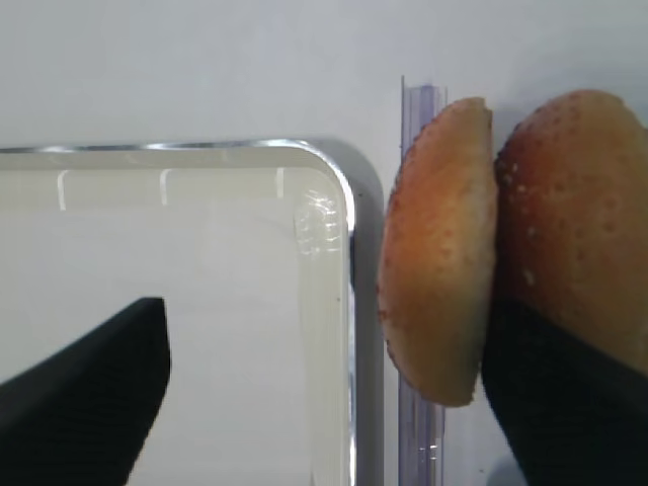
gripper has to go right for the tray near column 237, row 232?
no
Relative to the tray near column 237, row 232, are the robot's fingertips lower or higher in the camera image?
lower
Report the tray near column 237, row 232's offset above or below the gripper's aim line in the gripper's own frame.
down by 2 centimeters
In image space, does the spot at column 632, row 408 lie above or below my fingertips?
below
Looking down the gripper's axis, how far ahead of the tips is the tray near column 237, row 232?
approx. 12 centimeters
